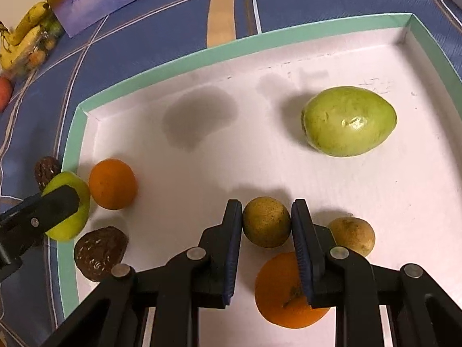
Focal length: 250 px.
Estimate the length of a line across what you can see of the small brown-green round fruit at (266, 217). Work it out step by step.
True size ≈ 2.6 cm
Edges: (266, 196), (266, 248)
Size in the image = 248 − 196 = 52 px
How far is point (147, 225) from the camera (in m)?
0.15
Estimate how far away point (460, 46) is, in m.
0.15
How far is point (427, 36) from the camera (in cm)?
13.4
